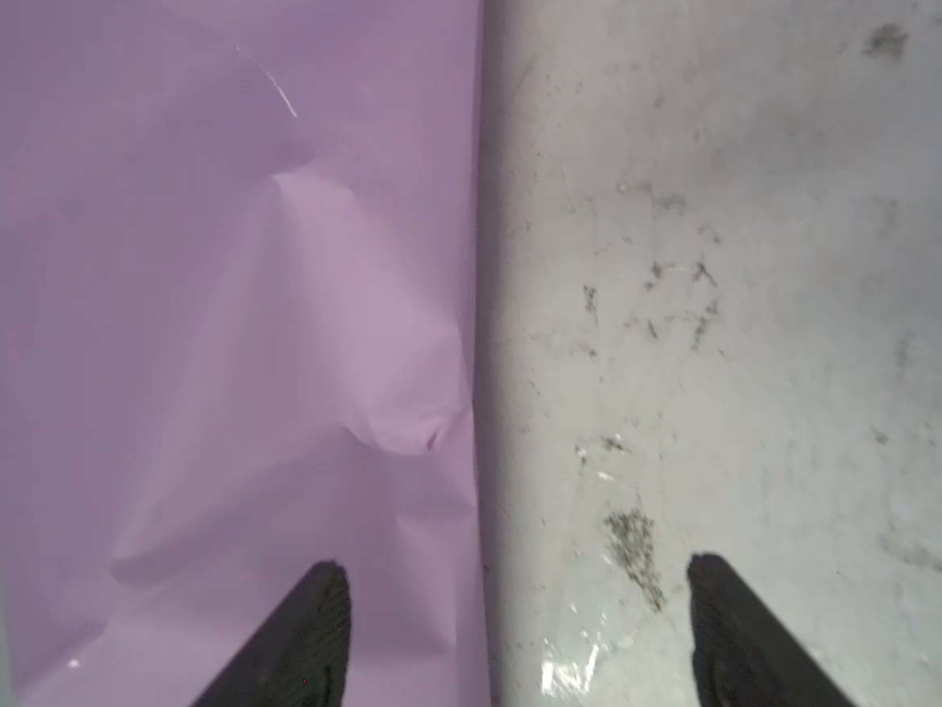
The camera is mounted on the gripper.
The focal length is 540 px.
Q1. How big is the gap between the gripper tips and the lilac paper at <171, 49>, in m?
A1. 0.20m

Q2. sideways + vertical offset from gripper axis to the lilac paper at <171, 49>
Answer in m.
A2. left by 0.12m; up by 0.07m

